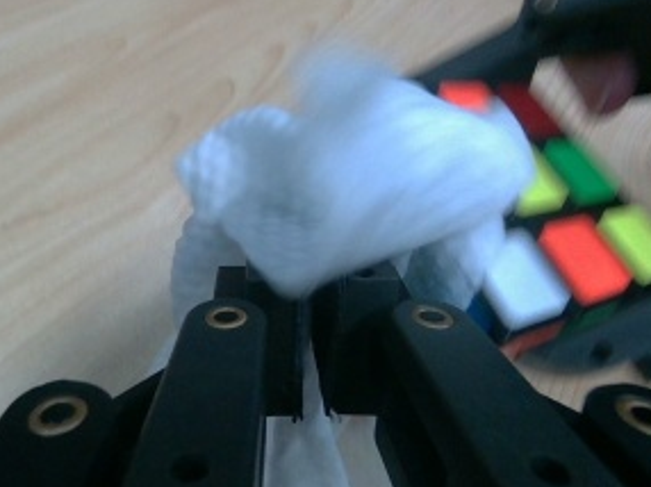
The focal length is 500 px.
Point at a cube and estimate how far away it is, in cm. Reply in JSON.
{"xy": [577, 224], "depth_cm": 9.4}
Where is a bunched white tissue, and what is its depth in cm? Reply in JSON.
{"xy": [353, 192], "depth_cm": 7.8}
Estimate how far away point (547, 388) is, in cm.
19.1
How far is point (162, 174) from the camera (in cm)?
22.6
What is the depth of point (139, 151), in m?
0.232
